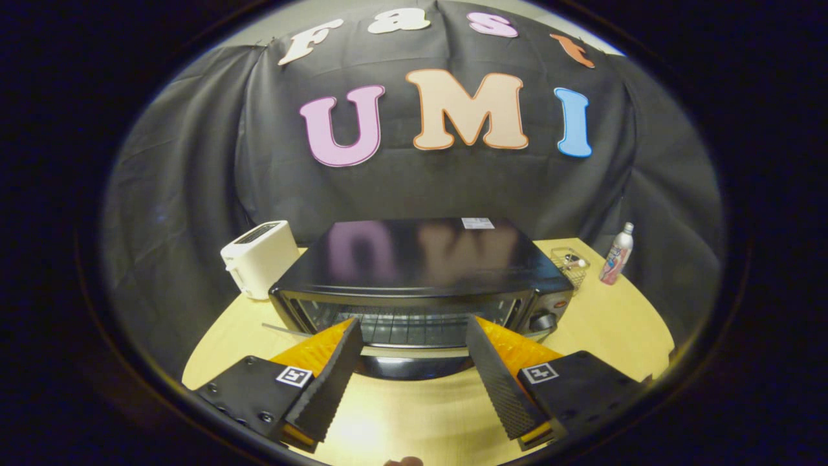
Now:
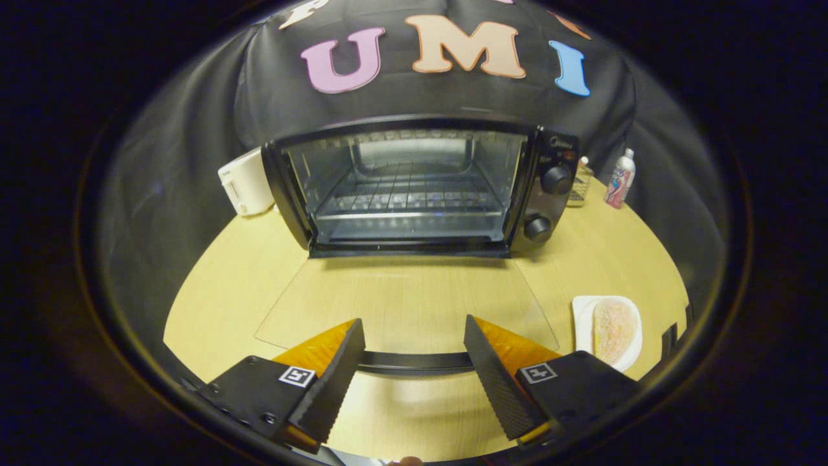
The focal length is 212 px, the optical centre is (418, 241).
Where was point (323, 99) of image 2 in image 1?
[324, 171]
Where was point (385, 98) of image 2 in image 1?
[386, 178]
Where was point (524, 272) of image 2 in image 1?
hidden
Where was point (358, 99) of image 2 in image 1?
[359, 177]
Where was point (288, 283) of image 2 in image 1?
hidden
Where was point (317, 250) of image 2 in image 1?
hidden
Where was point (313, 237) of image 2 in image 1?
hidden
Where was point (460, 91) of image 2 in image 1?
[461, 171]
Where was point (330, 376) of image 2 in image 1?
on the gripper
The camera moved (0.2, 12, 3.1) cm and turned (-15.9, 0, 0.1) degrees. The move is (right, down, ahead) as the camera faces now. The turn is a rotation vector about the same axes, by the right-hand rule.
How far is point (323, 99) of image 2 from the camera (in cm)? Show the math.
In image 1: (324, 171)
Lens distortion: too large to triangulate
Depth by eye ~ 47.8 cm
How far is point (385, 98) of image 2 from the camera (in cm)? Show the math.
In image 1: (386, 178)
Lens distortion: too large to triangulate
Depth by eye ~ 48.6 cm
